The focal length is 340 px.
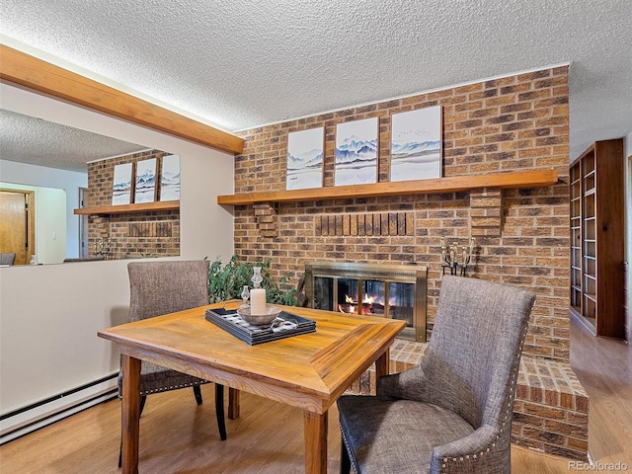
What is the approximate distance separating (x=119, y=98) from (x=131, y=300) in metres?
1.48

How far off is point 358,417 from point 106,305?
2100 mm

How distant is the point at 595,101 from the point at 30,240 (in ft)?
14.2

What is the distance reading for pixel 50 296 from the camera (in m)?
2.18

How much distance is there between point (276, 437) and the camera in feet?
6.43

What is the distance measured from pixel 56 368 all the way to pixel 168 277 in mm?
963

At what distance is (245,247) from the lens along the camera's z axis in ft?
12.0

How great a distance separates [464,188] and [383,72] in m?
1.00

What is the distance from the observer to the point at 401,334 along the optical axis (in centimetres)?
279

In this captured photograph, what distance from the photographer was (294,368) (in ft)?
3.59

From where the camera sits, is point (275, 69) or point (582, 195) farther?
point (582, 195)

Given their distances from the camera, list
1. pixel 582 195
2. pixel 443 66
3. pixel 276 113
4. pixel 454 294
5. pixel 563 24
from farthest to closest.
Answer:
pixel 582 195 > pixel 276 113 > pixel 443 66 > pixel 563 24 > pixel 454 294

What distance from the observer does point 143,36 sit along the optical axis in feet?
6.41

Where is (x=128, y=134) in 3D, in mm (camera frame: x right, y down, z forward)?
(-1440, -786, 2600)

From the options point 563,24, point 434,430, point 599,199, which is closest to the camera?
point 434,430

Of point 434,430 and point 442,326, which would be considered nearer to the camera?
point 434,430

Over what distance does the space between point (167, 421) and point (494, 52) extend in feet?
10.3

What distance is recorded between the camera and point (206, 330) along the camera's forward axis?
1.56 m

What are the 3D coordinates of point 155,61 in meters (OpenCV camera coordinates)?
(-1.06, -1.16, 2.24)

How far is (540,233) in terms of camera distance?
7.72 feet

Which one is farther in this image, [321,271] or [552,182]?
[321,271]

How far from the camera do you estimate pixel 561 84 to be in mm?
2277

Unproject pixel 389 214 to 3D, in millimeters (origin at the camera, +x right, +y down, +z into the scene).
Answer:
(626, -189, 2875)
